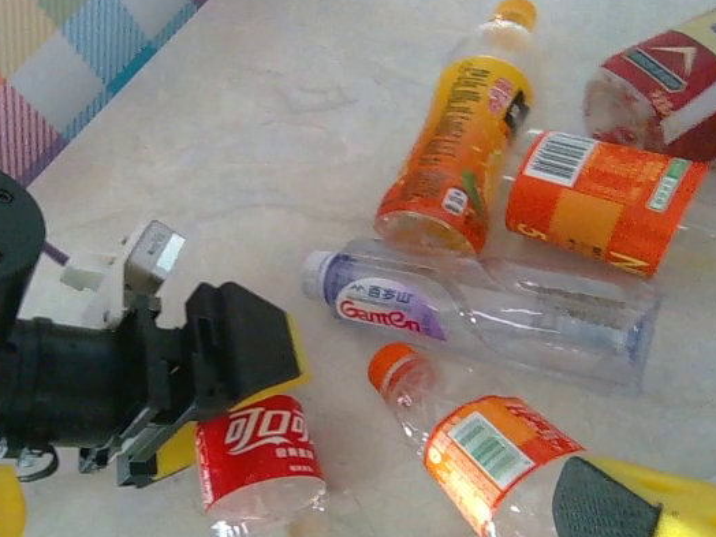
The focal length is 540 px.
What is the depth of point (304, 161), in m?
0.442
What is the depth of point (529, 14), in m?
0.367
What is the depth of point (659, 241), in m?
0.244
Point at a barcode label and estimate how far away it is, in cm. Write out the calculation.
Pixel: (562, 155)
Edge pixels: (537, 144), (581, 169)
Apparent size = sqrt((581 - 537)**2 + (169 - 144)**2) = 51 px
Physical size ~ 2.5 cm
Distance = focal length * physical size / apparent size = 540 * 2.5 / 51 = 26.5 cm
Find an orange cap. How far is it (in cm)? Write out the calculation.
Pixel: (519, 11)
Edge pixels: (498, 4), (535, 17)
Apparent size = sqrt((535 - 498)**2 + (17 - 4)**2) = 39 px
Physical size ~ 2.7 cm
Distance = focal length * physical size / apparent size = 540 * 2.7 / 39 = 37.4 cm
